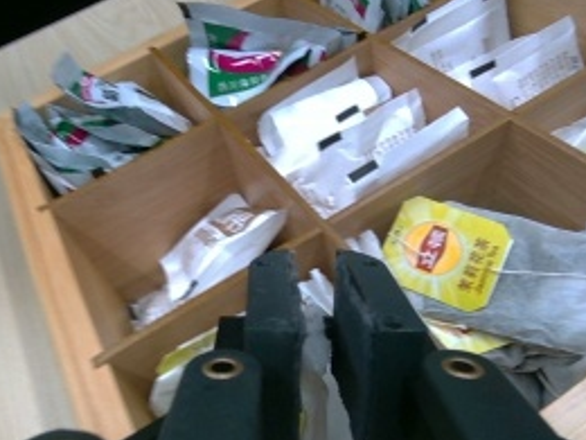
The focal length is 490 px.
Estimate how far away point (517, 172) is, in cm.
15.5
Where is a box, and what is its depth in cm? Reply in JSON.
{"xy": [100, 233], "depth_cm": 18.4}
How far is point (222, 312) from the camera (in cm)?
13.4
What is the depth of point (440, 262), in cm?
13.9
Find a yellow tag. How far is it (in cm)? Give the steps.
Pixel: (447, 244)
Endpoints: (391, 230), (498, 273)
Size in the image = sqrt((498 - 391)**2 + (273 - 230)**2) = 115 px
Actual size ~ 3.1 cm
Distance from the camera = focal length * actual size / size in the image = 490 * 3.1 / 115 = 13.2 cm
